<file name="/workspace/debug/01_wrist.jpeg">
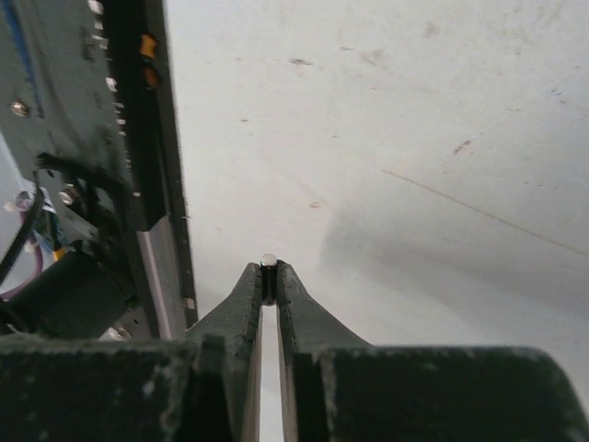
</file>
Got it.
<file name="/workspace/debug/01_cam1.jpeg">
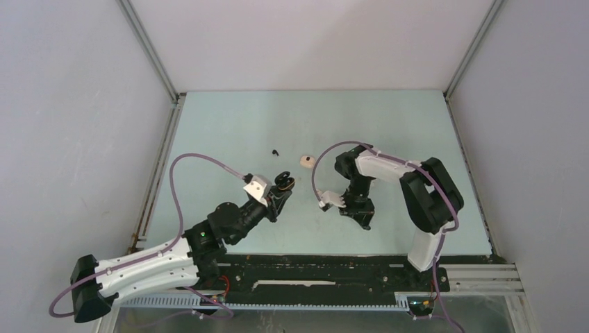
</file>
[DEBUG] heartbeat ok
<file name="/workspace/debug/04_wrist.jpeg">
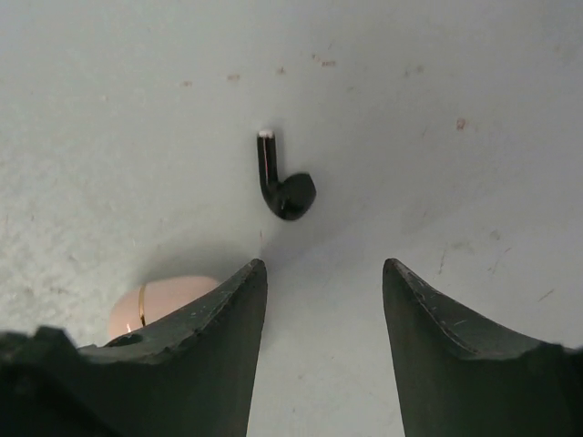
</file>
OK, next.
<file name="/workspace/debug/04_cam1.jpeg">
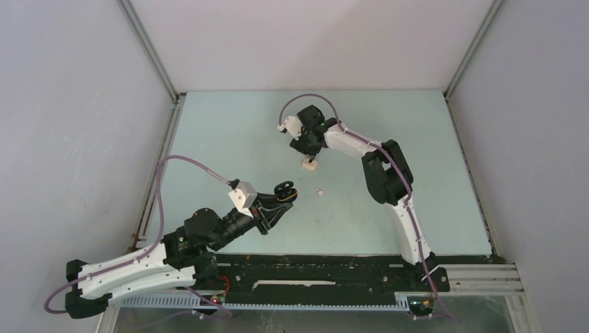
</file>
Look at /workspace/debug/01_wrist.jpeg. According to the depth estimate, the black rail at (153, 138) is 8.2 inches from the camera.
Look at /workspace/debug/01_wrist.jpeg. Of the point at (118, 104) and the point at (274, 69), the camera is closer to the point at (274, 69).
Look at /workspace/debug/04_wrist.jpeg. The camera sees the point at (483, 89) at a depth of 5.6 inches.
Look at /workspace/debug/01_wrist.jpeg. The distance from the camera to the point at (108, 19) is 6.2 inches.
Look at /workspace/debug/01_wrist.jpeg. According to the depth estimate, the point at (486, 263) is 5.7 inches from the camera.
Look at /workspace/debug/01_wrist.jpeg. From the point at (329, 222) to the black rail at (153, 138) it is 4.3 inches.
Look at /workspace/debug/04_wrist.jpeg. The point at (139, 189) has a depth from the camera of 5.3 inches.
